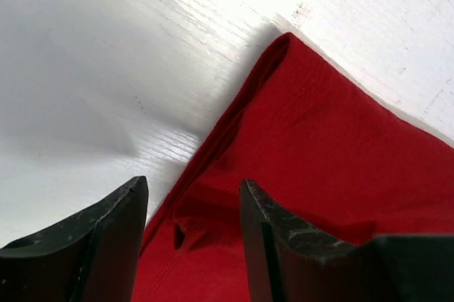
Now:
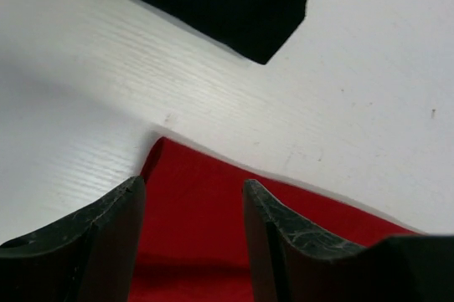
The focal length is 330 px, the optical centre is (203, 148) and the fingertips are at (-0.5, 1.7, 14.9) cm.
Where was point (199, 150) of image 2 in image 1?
[329, 63]
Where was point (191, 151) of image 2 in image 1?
[319, 61]
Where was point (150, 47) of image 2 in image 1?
out of view
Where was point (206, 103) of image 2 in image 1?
out of view
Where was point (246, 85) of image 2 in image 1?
out of view
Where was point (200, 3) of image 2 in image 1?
out of view
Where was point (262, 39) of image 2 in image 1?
out of view
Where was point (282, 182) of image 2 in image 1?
[419, 130]
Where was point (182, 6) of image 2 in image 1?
out of view
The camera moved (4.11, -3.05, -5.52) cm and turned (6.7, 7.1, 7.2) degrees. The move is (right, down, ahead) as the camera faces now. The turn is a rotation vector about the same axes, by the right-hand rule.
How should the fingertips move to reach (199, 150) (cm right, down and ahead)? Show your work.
Same point in image 1: (329, 63)
Lens distortion: small
Without the rotation = (329, 63) rotated by (-6.7, -7.1, -7.2) degrees = (273, 94)
Parallax in x = 273 - 199 = 74 px
Pixels from centre = 273 - 203 = 70 px
Depth = (focal length × move right - pixels from centre × move ahead) / parallax = (330 × 4.11 - 70 × (-5.52)) / 74 = (1356.3 - (-386.4)) / 74 = 1742.7 / 74 = 23.6 cm
Right of the camera = (x - centre x) × depth / focal length = (199 - 203) × 23.6 / 330 = -0.3 cm
Down from the camera = (y - centre y) × depth / focal length = (150 - 148) × 23.6 / 330 = 0.1 cm
From the fingertips = (right, down, depth) - fingertips = (-0.3, 0.1, 23.6) - (-0.5, 1.7, 14.9) = (0.2, -1.6, 8.7) cm
Is that point where the fingertips would close? no
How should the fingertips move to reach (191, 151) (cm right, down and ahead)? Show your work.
Same point in image 1: (319, 61)
Lens distortion: small
Without the rotation = (319, 61) rotated by (-6.7, -7.1, -7.2) degrees = (264, 93)
Parallax in x = 264 - 191 = 73 px
Pixels from centre = 264 - 203 = 61 px
Depth = (focal length × move right - pixels from centre × move ahead) / parallax = (330 × 4.11 - 61 × (-5.52)) / 73 = (1356.3 - (-336.72)) / 73 = 1693.02 / 73 = 23.2 cm
Right of the camera = (x - centre x) × depth / focal length = (191 - 203) × 23.2 / 330 = -0.8 cm
Down from the camera = (y - centre y) × depth / focal length = (151 - 148) × 23.2 / 330 = 0.2 cm
From the fingertips = (right, down, depth) - fingertips = (-0.8, 0.2, 23.2) - (-0.5, 1.7, 14.9) = (-0.3, -1.5, 8.3) cm
Is that point where the fingertips would close? no
